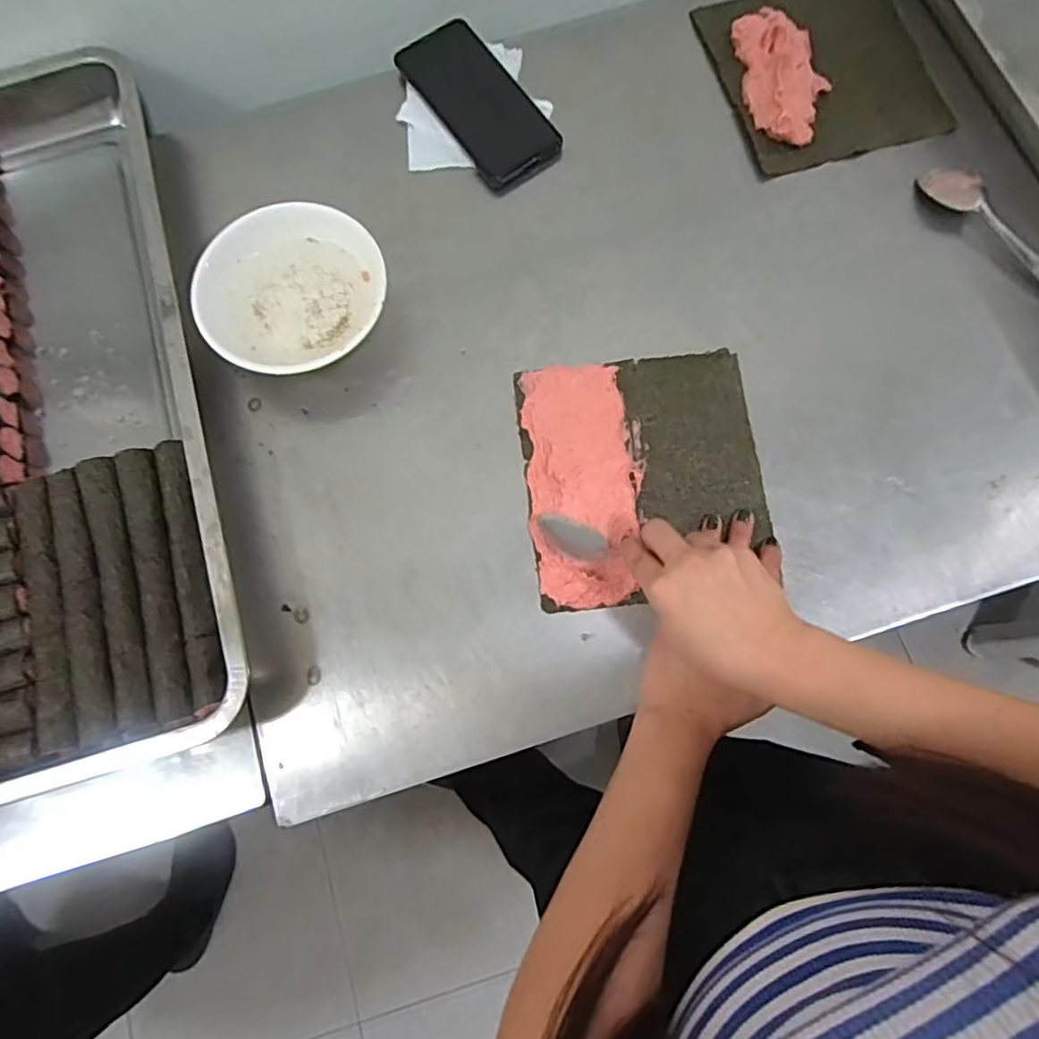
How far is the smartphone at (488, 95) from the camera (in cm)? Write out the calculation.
Edges: (423, 35), (534, 176)
Real span across the view ≈ 16.0 cm
Span in the image = √((534 - 423)² + (176 - 35)²) = 179 px
Focal length ≈ 620 px
Distance from the camera = focal length · real span / span in the image = 620 · 16.0 / 179 = 55.4 cm
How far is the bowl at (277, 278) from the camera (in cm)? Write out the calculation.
Edges: (189, 288), (388, 288)
Real span across the view ≈ 15.8 cm
Span in the image = 388 - 189 = 199 px
Distance from the camera = focal length · real span / span in the image = 620 · 15.8 / 199 = 49.2 cm
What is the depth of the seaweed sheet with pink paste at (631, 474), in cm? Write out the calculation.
Edges: (596, 365), (636, 603)
Real span across the view ≈ 18.5 cm
Span in the image = √((636 - 596)² + (603 - 365)²) = 241 px
Distance from the camera = focal length · real span / span in the image = 620 · 18.5 / 241 = 47.6 cm
